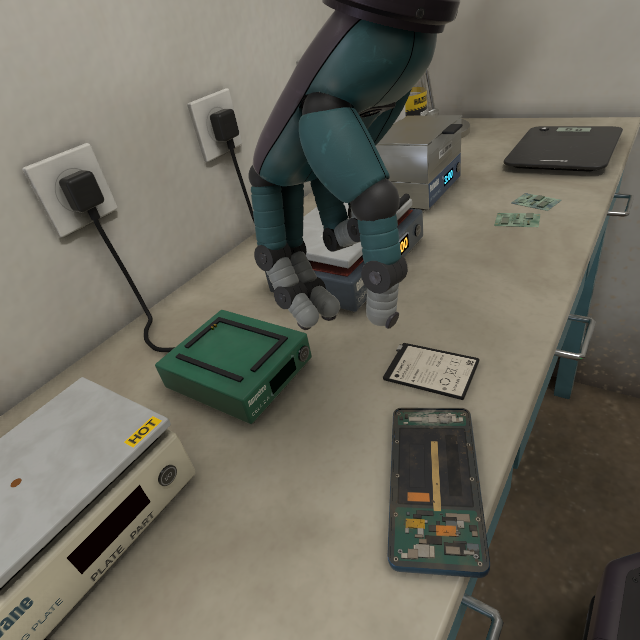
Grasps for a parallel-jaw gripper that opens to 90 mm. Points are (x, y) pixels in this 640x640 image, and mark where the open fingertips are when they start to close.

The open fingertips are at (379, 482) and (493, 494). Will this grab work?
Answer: Yes

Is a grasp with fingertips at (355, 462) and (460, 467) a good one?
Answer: No

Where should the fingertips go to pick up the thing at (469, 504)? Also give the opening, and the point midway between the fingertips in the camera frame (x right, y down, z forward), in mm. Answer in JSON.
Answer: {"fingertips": [[379, 479], [492, 484]], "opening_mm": 90, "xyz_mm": [93, 132, 388]}

